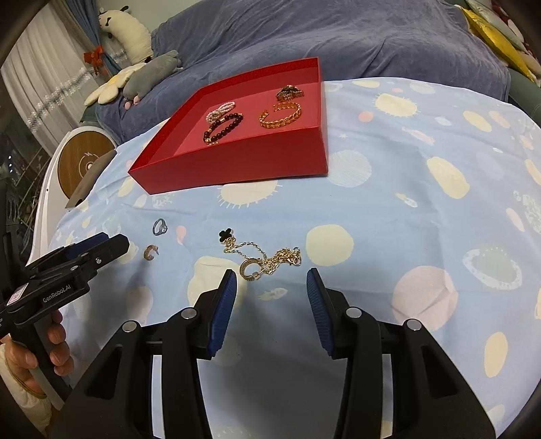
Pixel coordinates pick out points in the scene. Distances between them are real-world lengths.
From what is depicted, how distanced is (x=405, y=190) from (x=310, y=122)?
13.9cm

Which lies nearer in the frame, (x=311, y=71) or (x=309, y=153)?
(x=309, y=153)

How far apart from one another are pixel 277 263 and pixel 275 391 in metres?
0.091

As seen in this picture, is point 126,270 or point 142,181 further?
point 142,181

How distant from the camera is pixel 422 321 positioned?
3.61 inches

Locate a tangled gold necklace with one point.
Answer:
(262, 255)

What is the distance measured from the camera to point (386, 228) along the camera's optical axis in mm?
135

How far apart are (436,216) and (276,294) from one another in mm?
136

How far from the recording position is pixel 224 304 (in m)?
0.088

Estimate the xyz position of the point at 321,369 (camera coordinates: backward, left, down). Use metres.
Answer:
(-0.098, -0.030, 0.090)

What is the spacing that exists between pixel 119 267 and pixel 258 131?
245 mm

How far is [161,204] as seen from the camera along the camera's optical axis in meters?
0.234

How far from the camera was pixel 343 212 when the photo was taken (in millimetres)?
155

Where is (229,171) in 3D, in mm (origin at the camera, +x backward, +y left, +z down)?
(-193, 39, -46)

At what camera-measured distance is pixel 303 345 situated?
11.0 cm

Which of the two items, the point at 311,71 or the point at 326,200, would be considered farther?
the point at 311,71

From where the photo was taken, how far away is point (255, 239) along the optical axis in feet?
0.539

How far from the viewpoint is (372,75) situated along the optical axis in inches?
21.43
